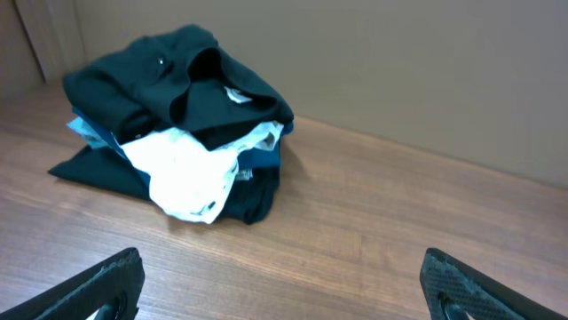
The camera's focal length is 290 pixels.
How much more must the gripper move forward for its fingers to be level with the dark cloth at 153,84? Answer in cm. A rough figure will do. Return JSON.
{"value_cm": 28}
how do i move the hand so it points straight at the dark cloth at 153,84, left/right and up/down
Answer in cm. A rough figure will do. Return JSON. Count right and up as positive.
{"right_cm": -16, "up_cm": 0}
